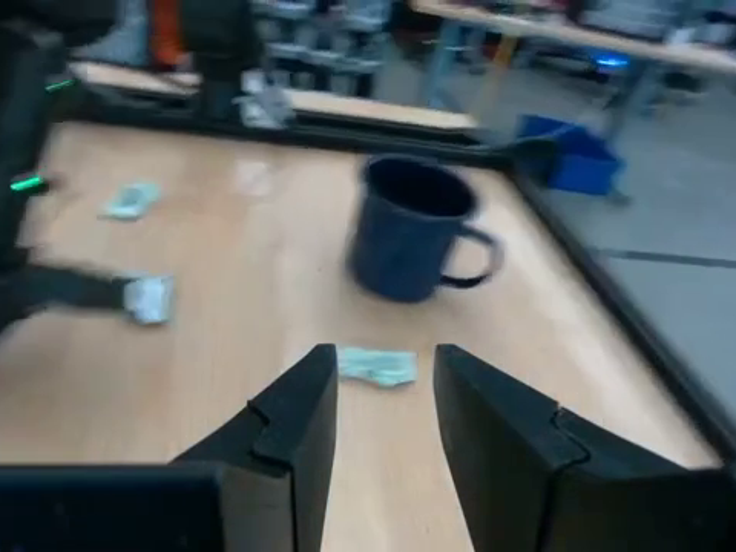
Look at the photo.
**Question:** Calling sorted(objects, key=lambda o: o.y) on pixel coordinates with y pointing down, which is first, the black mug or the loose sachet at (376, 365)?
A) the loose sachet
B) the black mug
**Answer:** B)

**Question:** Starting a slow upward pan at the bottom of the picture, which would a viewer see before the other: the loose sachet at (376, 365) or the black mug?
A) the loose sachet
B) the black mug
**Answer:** A)

